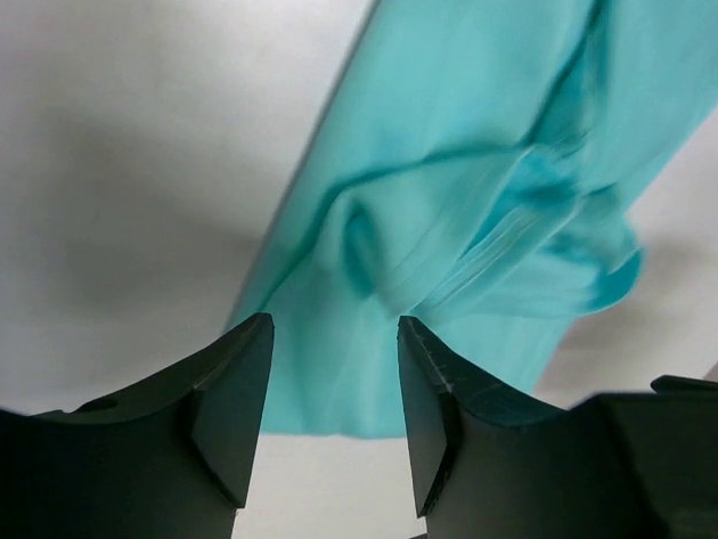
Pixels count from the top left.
Prompt: Would you say pixel x=652, y=109 sits under 20 inches away from the camera? Return a boolean.
Response: true

Prompt: depth check: pixel x=390, y=276 vs pixel x=533, y=405, which is farther
Response: pixel x=390, y=276

Prompt: Is pixel x=302, y=59 out past 3 inches from the camera? Return a boolean.
Response: true

Prompt: How do pixel x=696, y=382 and pixel x=119, y=352 compare, which is closer to the camera?
Response: pixel x=119, y=352

Prompt: What's the range from the camera to pixel x=49, y=304 in inches?
Response: 6.1

